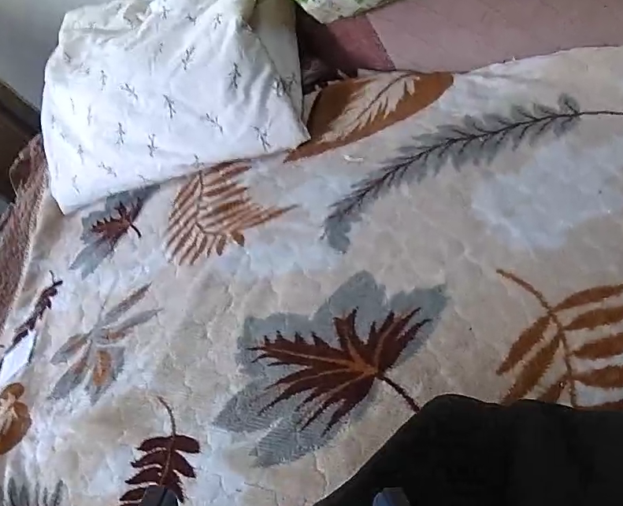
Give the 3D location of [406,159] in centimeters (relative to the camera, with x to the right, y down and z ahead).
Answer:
(7.7, -7.8, 38.7)

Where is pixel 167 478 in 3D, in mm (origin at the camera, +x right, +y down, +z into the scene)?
(-99, 153, 296)

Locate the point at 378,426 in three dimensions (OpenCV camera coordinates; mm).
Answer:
(38, 95, 255)

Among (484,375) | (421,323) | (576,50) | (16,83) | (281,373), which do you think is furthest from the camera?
(16,83)

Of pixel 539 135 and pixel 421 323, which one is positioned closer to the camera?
pixel 421 323

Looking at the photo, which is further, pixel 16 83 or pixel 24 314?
pixel 16 83

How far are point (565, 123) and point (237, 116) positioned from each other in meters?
0.291

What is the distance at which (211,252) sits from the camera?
43.3 cm

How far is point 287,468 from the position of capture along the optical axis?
26.2 centimetres

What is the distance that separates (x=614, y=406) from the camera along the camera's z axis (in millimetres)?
199

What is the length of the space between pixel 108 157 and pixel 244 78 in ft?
0.641

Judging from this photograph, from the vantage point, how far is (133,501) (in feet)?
0.966

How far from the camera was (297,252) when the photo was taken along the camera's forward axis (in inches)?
14.95

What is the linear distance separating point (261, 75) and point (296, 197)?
13.0 cm

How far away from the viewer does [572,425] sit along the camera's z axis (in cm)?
19.0

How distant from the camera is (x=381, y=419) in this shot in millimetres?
257

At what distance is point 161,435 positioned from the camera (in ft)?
1.055

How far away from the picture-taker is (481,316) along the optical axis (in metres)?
0.268

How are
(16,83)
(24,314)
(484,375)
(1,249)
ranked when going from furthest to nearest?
(16,83) → (1,249) → (24,314) → (484,375)

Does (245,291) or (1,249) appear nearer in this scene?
(245,291)

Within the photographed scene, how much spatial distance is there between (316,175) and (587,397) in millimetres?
293

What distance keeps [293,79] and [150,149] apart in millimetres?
168

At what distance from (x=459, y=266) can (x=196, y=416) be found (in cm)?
20.7
